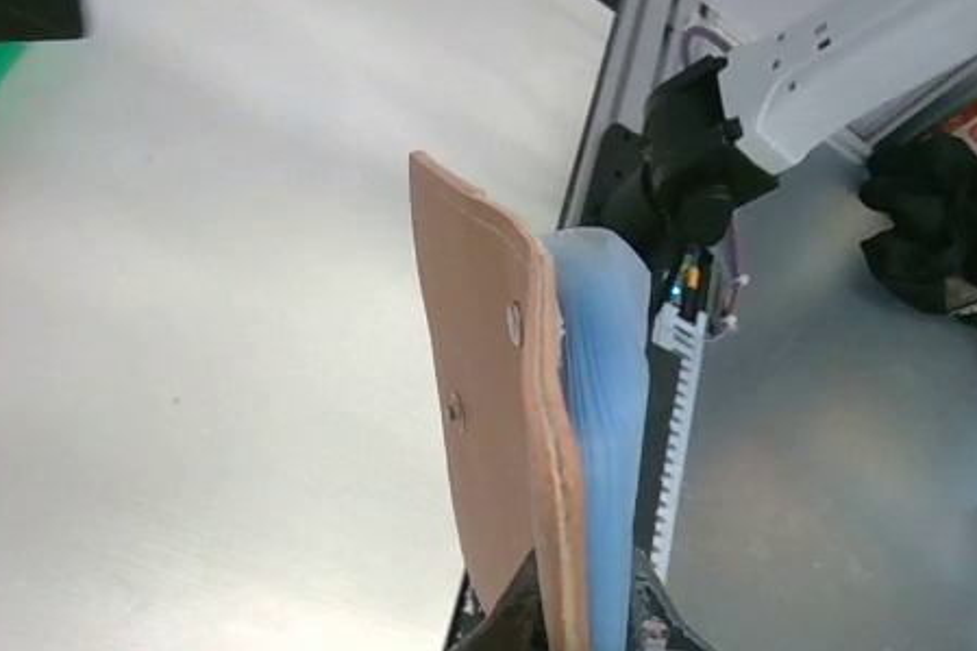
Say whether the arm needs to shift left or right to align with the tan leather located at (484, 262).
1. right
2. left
2
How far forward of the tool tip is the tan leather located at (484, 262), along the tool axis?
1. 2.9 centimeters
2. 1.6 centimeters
1
